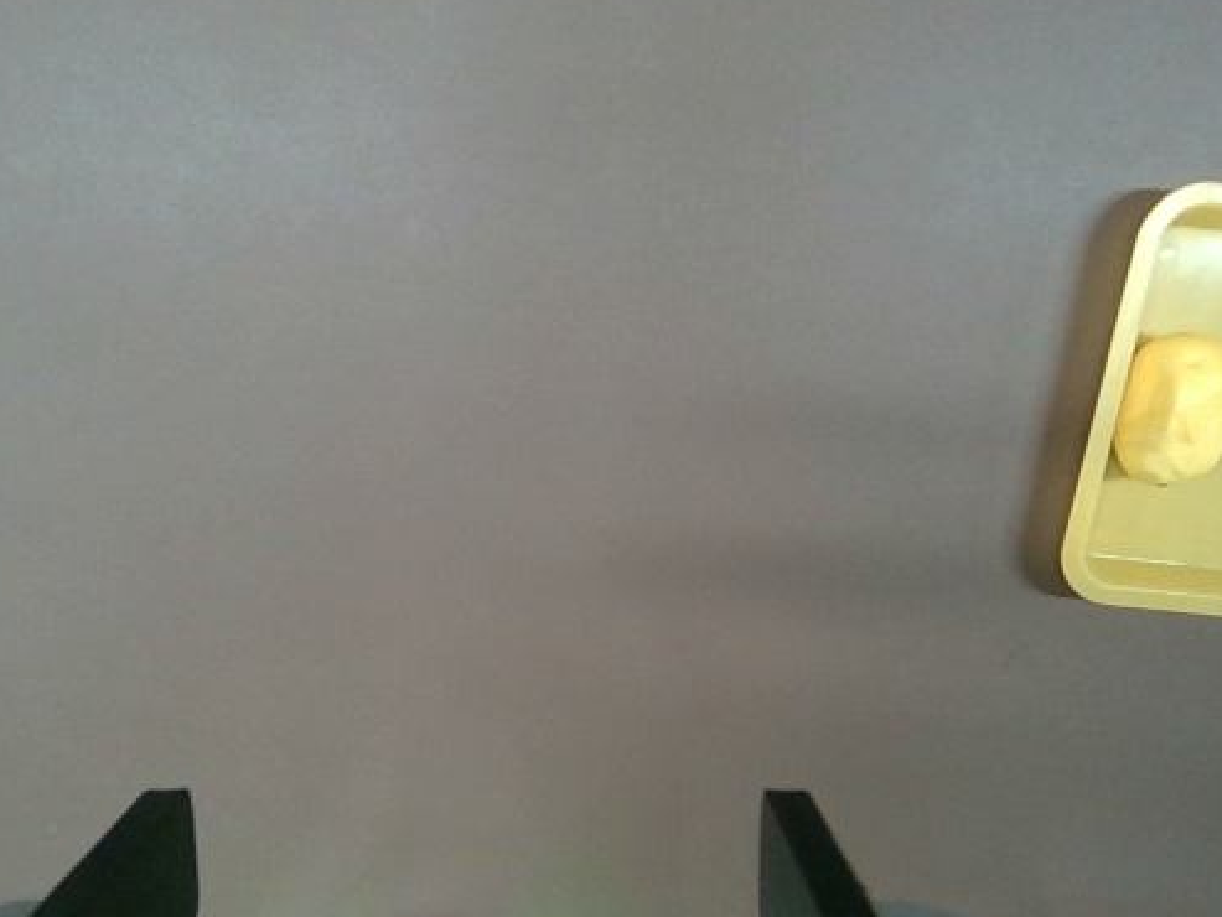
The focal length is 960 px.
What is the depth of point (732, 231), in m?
0.590
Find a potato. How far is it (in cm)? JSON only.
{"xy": [1178, 407], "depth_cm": 56.2}
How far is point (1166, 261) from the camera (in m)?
0.587
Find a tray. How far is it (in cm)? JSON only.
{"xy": [1205, 581], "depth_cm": 62.4}
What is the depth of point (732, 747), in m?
0.666
